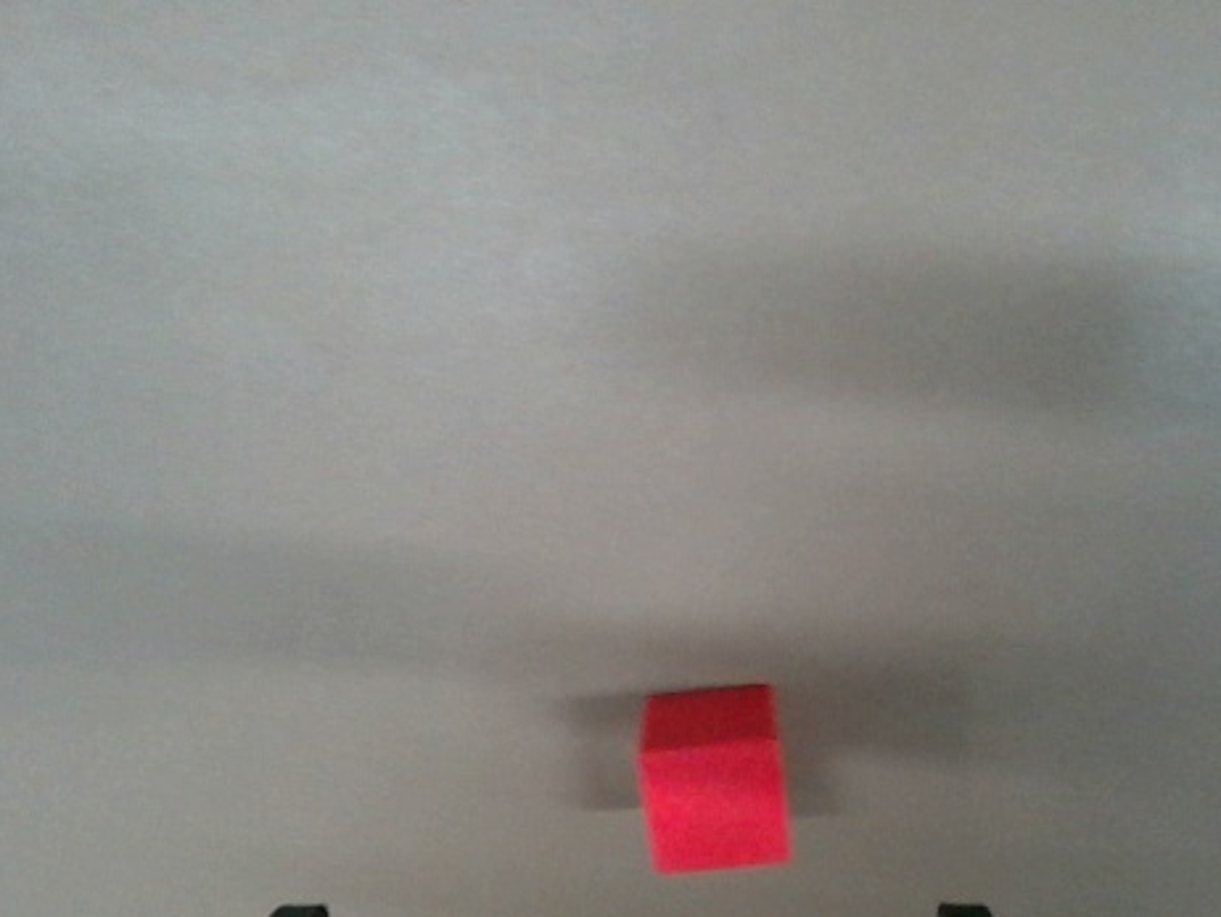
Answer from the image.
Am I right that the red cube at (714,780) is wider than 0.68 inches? yes
